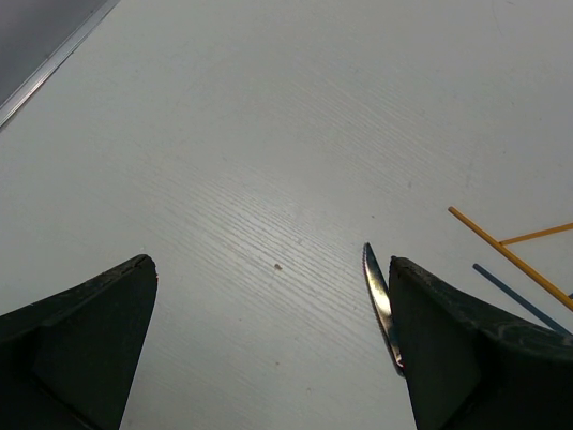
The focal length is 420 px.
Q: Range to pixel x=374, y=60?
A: 43.0 centimetres
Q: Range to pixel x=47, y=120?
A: 35.0 centimetres
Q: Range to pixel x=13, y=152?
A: 33.9 centimetres
